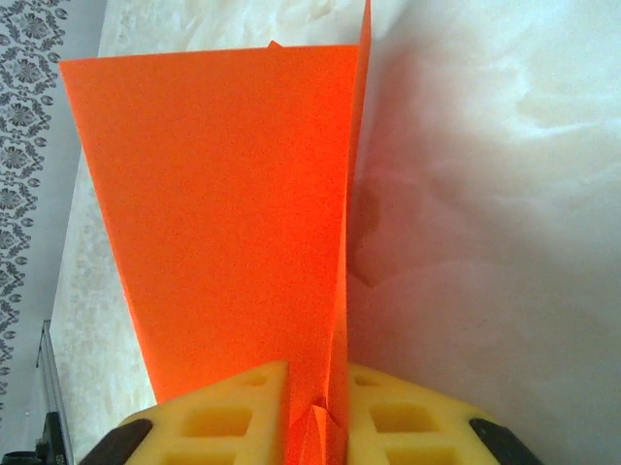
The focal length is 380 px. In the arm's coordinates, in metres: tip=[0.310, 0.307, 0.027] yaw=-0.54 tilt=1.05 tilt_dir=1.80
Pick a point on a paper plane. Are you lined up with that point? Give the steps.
Paper plane: at (223, 194)
Where the gripper would land if lowered vertically: (357, 374)
Error right in the image: about -0.009 m
Error up in the image: about 0.046 m
Image right, in the arm's axes = (cos(yaw), sin(yaw)) = (cos(-0.54), sin(-0.54)) = (0.858, -0.514)
Image up, in the arm's axes = (-sin(yaw), cos(yaw)) = (0.514, 0.858)
Move = error right * image right + error up * image up = -0.009 * (0.858, -0.514) + 0.046 * (0.514, 0.858) = (0.016, 0.044) m
Goal = tip + move = (0.310, 0.307) + (0.016, 0.044) = (0.326, 0.351) m
Length of the move = sqrt(0.016^2 + 0.044^2) = 0.047 m
Lined up (within 0.02 m)? 0.047 >= 0.02, so no
